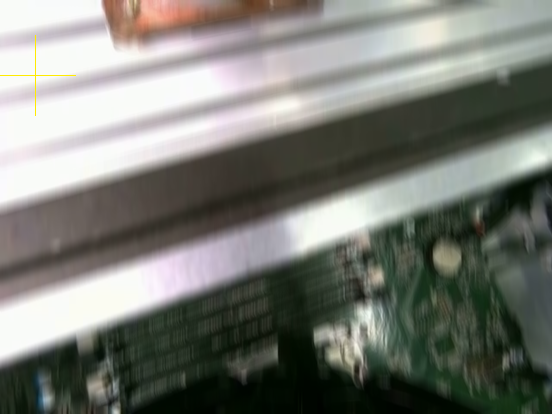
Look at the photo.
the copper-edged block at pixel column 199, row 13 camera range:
23.7 cm
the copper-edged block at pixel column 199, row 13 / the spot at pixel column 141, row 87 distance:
6.7 cm
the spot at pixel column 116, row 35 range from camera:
22.5 cm
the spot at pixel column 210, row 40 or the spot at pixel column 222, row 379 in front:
the spot at pixel column 222, row 379
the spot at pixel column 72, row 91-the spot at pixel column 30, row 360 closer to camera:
the spot at pixel column 30, row 360
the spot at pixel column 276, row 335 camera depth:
18.9 cm
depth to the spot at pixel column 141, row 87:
22.9 cm
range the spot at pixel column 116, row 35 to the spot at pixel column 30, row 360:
20.0 cm
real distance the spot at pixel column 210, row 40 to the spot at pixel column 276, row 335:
20.4 cm
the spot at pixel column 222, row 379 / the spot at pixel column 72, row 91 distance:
21.1 cm
